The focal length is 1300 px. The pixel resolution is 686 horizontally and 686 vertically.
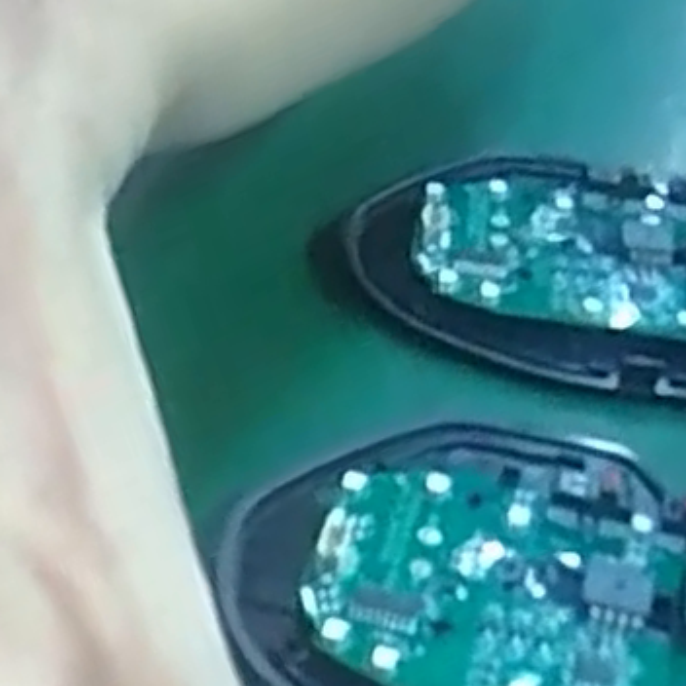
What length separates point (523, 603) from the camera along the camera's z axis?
19.0 centimetres

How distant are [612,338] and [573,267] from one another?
1.9 centimetres

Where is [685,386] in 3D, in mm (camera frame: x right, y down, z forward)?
(62, 8, 240)

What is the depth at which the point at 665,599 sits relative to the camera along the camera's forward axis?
0.628 feet

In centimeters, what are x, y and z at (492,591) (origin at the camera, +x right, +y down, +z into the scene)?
(2.2, 3.7, 19.1)

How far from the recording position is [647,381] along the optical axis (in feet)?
0.786

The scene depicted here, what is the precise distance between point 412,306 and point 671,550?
74 millimetres

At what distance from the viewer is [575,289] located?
0.826 feet

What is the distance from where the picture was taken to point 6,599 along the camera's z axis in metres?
0.104

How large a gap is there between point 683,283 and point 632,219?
2.1 centimetres

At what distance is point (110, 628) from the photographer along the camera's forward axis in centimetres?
10.6

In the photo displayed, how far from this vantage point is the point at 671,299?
25.0 centimetres

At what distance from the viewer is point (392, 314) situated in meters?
0.249

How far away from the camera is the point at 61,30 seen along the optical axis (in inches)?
5.32

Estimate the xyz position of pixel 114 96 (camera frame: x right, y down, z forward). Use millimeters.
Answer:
(-24, -26, 139)
